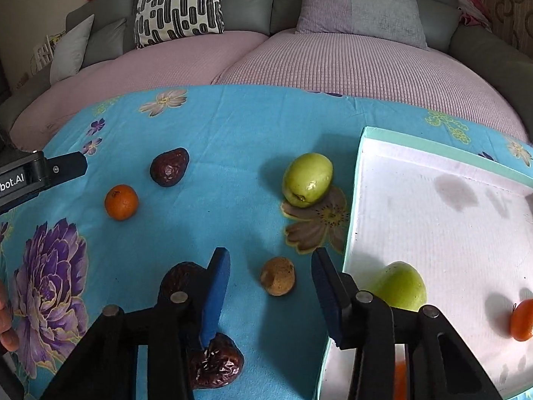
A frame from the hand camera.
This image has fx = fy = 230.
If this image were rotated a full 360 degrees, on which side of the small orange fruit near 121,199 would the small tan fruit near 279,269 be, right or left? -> right
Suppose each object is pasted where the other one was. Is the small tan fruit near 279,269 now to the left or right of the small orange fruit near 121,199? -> left
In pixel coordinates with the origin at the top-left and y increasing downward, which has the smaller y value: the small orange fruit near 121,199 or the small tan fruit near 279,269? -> the small orange fruit
